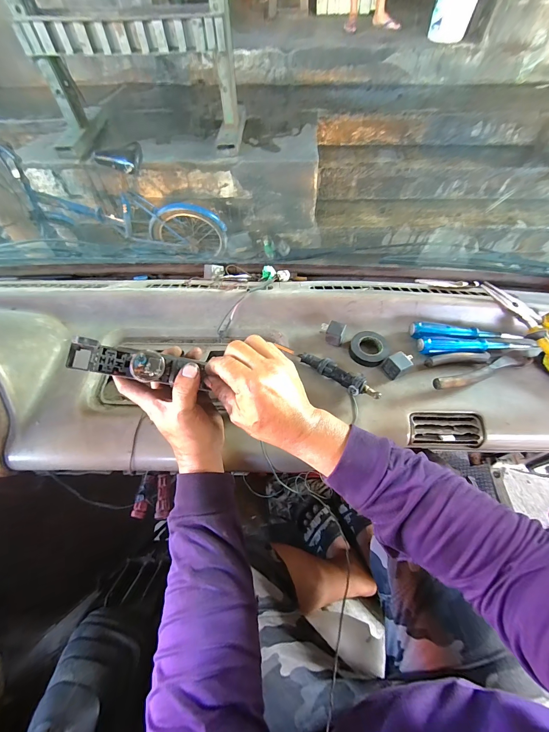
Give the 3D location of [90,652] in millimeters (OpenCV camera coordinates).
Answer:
(-276, 429, 442)

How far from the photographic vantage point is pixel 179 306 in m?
0.495

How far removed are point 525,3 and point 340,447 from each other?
96.39 inches

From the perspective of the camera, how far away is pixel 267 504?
86.4 cm

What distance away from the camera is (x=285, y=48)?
1804 mm

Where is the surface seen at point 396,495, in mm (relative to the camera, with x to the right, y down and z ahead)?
(122, 130, 296)

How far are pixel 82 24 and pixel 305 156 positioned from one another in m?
1.085

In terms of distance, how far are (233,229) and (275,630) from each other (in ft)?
6.330

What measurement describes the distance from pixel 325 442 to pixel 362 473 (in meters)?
0.046

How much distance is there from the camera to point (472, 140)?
171.0 cm

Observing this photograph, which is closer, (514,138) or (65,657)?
(65,657)

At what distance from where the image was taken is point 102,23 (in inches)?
49.47

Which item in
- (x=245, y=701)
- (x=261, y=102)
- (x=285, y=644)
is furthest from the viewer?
(x=261, y=102)

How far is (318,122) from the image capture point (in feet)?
5.776

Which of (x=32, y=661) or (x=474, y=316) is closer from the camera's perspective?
(x=474, y=316)

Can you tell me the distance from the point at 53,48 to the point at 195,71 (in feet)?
2.927

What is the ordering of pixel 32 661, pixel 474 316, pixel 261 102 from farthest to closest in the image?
pixel 261 102 > pixel 32 661 > pixel 474 316

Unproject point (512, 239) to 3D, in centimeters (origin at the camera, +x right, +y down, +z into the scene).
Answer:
(142.8, -75.9, 177.0)

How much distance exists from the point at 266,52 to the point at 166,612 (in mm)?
2673

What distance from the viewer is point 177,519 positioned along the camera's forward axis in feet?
1.036

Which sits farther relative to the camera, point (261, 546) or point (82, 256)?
point (82, 256)

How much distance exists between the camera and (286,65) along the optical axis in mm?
1821

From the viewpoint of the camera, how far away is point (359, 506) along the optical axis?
311 mm
